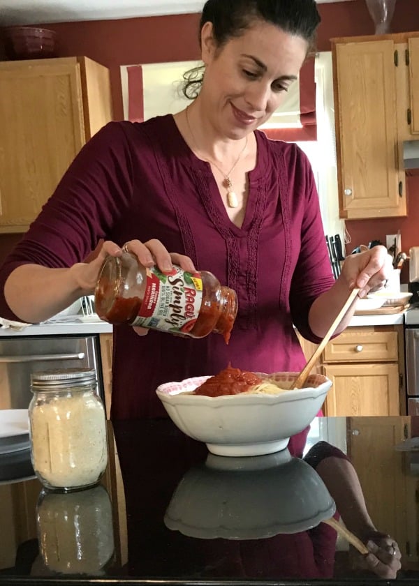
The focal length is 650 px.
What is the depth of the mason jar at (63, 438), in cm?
75.8
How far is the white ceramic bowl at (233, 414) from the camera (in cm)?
81.0
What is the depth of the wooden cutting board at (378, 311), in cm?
257.0
